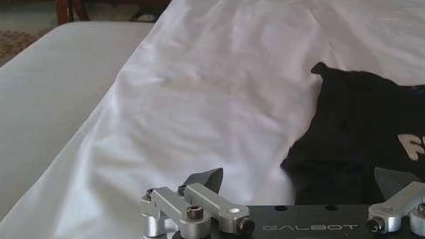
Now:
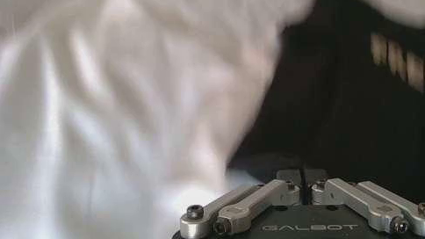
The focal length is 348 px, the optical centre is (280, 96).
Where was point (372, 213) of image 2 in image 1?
moved
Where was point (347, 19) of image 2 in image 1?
[361, 114]
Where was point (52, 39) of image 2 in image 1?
out of view
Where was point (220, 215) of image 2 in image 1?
on the gripper
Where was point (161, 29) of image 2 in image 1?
[129, 229]
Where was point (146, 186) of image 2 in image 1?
out of view
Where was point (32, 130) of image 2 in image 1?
out of view
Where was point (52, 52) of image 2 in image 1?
out of view
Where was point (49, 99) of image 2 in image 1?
out of view
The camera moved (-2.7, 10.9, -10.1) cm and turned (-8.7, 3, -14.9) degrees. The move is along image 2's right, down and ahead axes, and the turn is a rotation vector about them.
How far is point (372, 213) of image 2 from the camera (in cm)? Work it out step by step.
Same point in image 1: it moved, so can't triangulate
Estimated depth ≈ 14.2 cm
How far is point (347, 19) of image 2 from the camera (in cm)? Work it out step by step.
Same point in image 1: (361, 114)
Lens distortion: small
Corrected for the turn = (361, 114) rotated by (8.7, -3, 14.9) degrees = (342, 79)
Disparity in y = 79 − 19 = 60 px
Pixels from centre = 79 − 96 = -17 px
Depth = (focal length × move down − pixels from centre × move ahead) / disparity = (348 × 10.9 − (-17) × (-10.1)) / 60 = (3793.2 − 171.7) / 60 = 3621.5 / 60 = 60.4 cm
